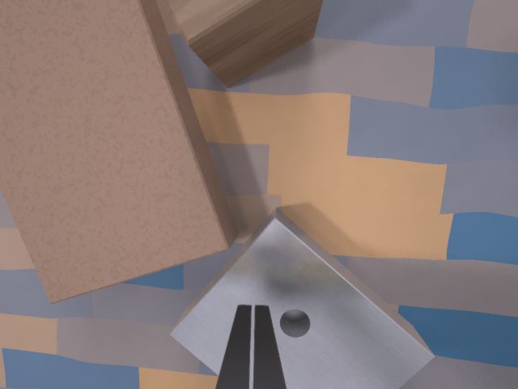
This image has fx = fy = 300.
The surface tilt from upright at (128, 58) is 90°.
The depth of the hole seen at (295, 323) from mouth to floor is 1cm.
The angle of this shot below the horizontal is 81°.
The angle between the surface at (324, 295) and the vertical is 90°.
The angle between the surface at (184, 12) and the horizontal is 0°.
